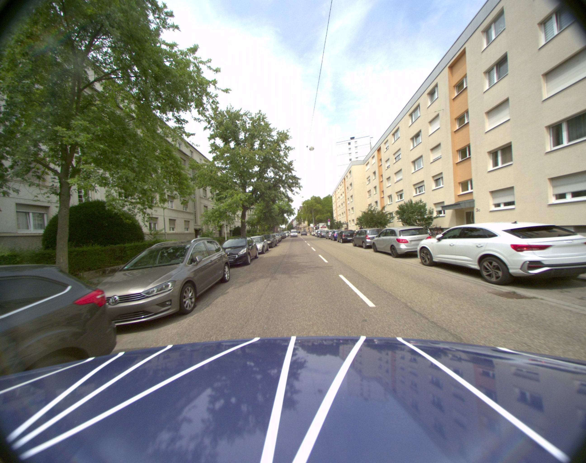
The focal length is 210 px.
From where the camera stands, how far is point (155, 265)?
227 inches

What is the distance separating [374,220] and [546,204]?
18.6m

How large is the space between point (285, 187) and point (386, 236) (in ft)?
70.4

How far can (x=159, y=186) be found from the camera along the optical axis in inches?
264

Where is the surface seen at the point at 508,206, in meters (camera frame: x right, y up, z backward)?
(14.14, 1.80, -13.57)

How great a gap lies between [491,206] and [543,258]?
524 inches

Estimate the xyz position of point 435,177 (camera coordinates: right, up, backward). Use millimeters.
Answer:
(14226, 5704, -20706)

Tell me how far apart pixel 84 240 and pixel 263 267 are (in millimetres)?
8756

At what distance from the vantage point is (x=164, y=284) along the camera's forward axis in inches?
156

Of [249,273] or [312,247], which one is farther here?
[312,247]

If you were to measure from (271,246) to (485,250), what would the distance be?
16.7 metres

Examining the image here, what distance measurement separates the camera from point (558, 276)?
14.3 ft

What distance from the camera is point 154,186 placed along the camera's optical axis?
7.78 metres

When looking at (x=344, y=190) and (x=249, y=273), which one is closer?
(x=249, y=273)

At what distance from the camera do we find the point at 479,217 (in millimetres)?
15443

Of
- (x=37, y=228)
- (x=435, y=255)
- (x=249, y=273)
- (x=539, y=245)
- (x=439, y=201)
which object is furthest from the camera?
(x=439, y=201)

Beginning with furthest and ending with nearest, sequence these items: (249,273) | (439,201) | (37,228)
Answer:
(439,201), (37,228), (249,273)

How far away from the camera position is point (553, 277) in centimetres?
435

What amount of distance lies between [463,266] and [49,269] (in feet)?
44.0

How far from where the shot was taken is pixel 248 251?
421 inches

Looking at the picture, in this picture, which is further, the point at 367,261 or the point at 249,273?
the point at 367,261

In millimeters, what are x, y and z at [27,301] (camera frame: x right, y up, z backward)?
(-2390, -607, -1843)

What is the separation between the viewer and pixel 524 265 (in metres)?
4.56
